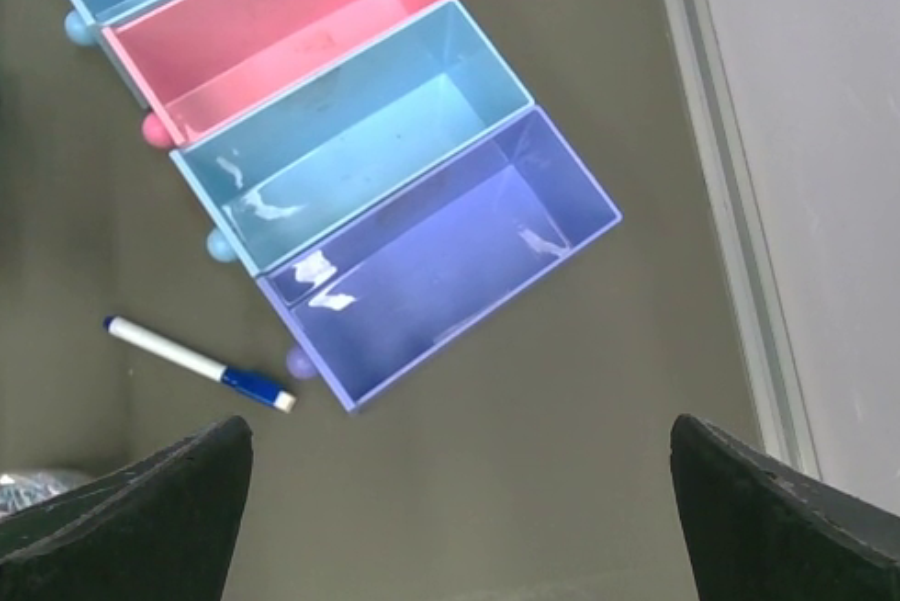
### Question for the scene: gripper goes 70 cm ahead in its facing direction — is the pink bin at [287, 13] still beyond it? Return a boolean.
False

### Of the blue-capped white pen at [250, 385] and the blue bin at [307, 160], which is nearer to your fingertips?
The blue-capped white pen.

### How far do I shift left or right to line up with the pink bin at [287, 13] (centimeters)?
10.7 cm left.

